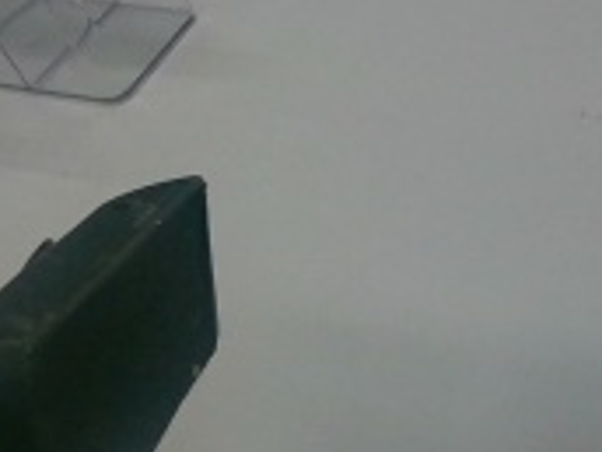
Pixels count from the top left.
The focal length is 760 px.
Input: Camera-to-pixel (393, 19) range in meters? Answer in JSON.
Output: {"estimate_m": 0.296}
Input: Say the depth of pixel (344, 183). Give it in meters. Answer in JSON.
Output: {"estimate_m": 0.247}
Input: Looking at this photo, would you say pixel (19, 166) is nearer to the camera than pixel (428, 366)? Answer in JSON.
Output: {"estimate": false}
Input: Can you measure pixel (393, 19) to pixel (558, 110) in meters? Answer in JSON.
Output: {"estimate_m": 0.084}
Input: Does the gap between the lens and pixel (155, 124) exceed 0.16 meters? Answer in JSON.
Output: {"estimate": true}
